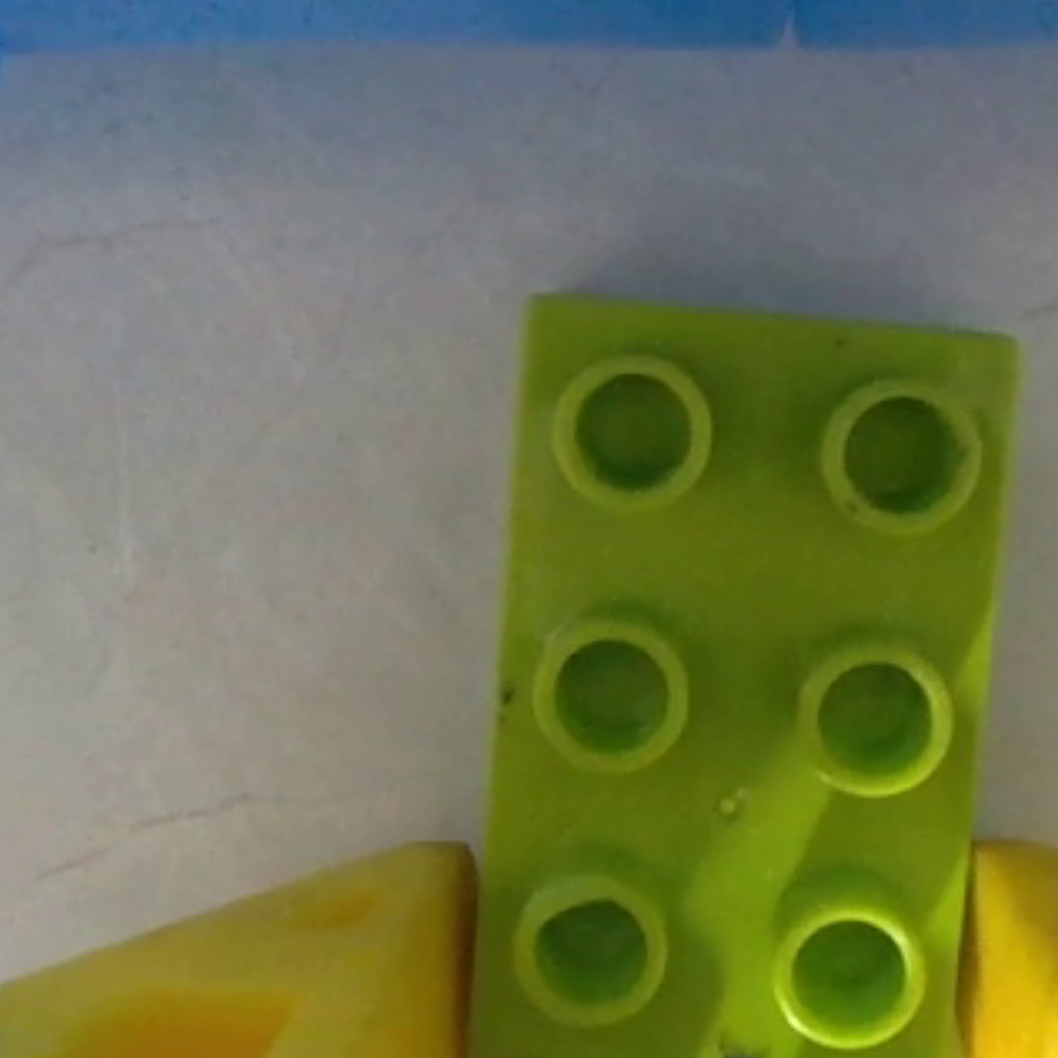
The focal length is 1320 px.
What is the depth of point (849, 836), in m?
0.083
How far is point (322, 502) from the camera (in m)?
0.092
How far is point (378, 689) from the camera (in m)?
0.093
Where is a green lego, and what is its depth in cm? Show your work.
Pixel: (759, 522)
Edges: (497, 753), (972, 794)
Size in pixels = sqrt((972 - 497)**2 + (794 - 753)**2) = 477 px
Real size ~ 3.0 cm
Depth = focal length * real size / size in pixels = 1320 * 3.0 / 477 = 8.3 cm
